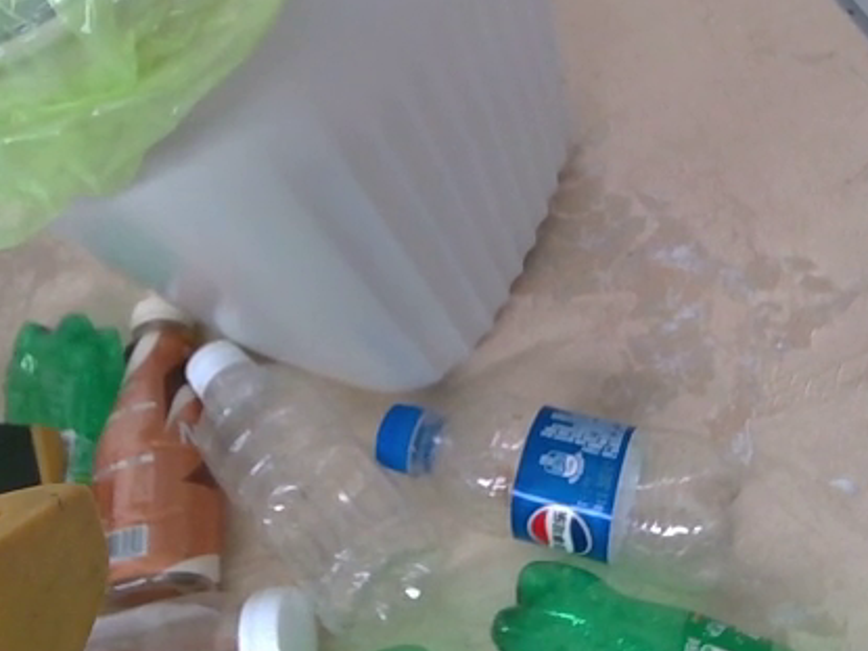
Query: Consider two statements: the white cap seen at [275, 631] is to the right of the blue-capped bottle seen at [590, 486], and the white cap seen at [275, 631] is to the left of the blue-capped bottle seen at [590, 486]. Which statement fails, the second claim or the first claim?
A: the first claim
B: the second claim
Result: A
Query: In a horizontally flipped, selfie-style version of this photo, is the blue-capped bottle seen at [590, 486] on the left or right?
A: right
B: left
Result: B
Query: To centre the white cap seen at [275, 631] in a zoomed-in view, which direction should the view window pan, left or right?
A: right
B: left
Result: B
